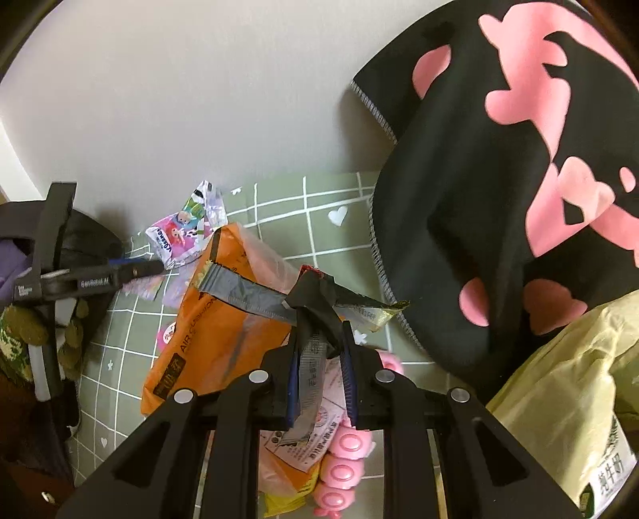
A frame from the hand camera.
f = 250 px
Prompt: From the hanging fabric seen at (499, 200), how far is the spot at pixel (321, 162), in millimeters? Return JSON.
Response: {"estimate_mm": 162}

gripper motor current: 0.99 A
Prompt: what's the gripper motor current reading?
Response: 0.99 A

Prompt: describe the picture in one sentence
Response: A gripper is over a green checked cloth scattered with snack packets and wrappers, with a black and pink fabric on the right and a pale wall behind.

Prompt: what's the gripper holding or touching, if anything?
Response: a crumpled dark wrapper

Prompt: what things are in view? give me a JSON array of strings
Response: ["black gripper", "orange packet", "small pink and purple packet", "green checked cloth", "black and pink fabric", "pale yellow bag", "pink bumpy object", "second black gripper-like tool", "pale wall"]

